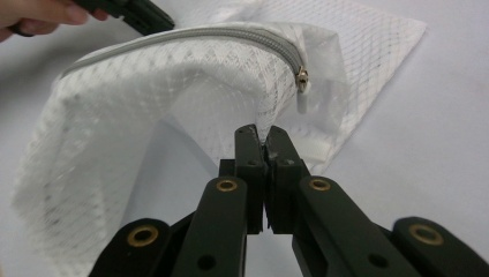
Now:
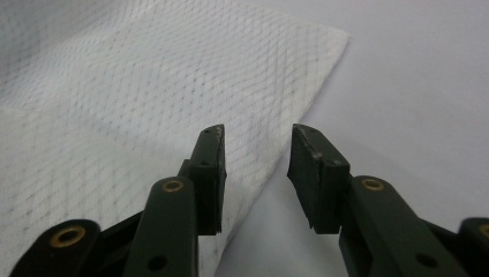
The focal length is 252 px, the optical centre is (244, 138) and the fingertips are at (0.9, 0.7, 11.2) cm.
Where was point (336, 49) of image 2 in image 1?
[414, 36]
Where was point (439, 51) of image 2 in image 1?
out of view
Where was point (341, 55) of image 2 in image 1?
[416, 44]
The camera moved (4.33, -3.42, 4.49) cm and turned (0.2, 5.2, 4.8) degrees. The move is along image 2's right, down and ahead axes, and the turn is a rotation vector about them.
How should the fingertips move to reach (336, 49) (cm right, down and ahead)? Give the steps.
Match in image 1: (414, 36)
Lens distortion: small, but the parallax is too slight for a reliable depth
Estimated depth ≈ 15.4 cm
Right of the camera = (x − centre x) × depth / focal length = (336 − 244) × 15.4 / 252 = 5.6 cm
Down from the camera = (y − centre y) × depth / focal length = (49 − 138) × 15.4 / 252 = -5.4 cm
From the fingertips = (right, down, depth) − fingertips = (5.6, -5.4, 15.4) − (0.9, 0.7, 11.2) = (4.7, -6.1, 4.2) cm
Between the fingers? no
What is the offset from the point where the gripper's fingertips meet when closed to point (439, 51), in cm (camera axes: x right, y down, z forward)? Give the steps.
Match in image 1: out of view, so can't triangulate
Estimated depth ≈ 14.3 cm
Right of the camera ≈ 11.3 cm
Down from the camera ≈ -5.0 cm
From the fingertips = (right, down, depth) − fingertips = (11.3, -5.0, 14.3) − (0.9, 0.7, 11.2) = (10.4, -5.7, 3.1) cm
Between the fingers? no
